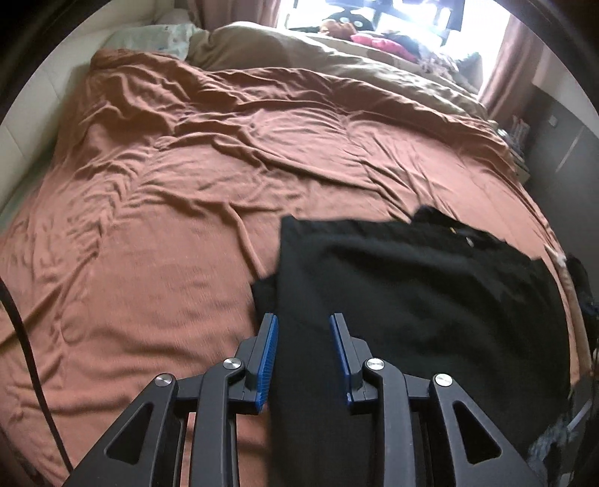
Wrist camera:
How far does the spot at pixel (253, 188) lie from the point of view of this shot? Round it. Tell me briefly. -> That's 31 centimeters.
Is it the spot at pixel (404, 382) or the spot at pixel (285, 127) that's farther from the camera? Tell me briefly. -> Probably the spot at pixel (285, 127).
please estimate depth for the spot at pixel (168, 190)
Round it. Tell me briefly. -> 28 centimeters or so.
